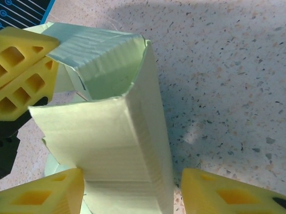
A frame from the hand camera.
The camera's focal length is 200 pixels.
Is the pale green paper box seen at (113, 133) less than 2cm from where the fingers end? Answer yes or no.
no
